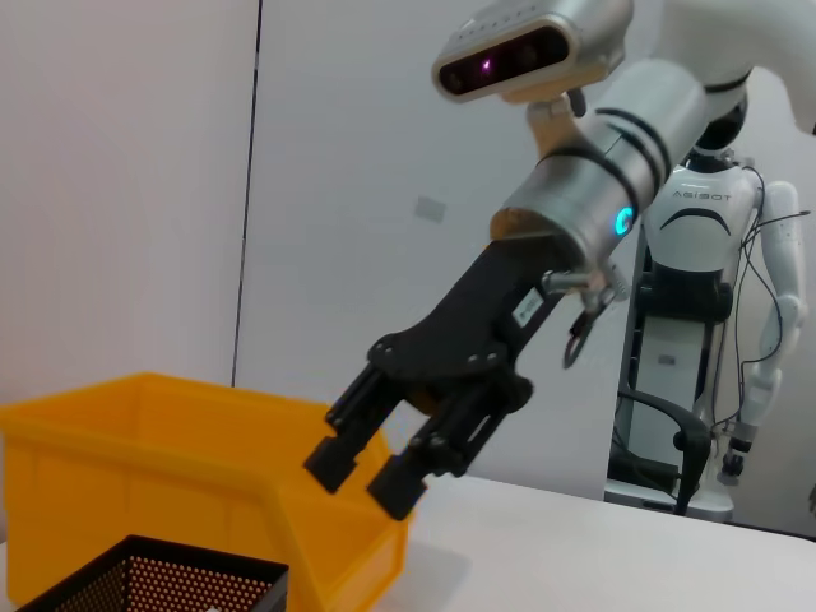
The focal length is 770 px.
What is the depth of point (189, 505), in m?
0.401
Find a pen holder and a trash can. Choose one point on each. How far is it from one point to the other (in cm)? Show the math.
Pen holder: pixel (154, 580), depth ~ 32.2 cm
Trash can: pixel (167, 435), depth ~ 54.7 cm
Offset in the image plane ~ 6.6 cm
Depth offset = 54.7 - 32.2 = 22.5 cm
Total distance = sqrt(offset in the image plane**2 + depth offset**2) = sqrt(6.6**2 + 22.5**2) = 23.4 cm
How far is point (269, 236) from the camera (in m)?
0.827
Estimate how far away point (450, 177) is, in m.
0.772
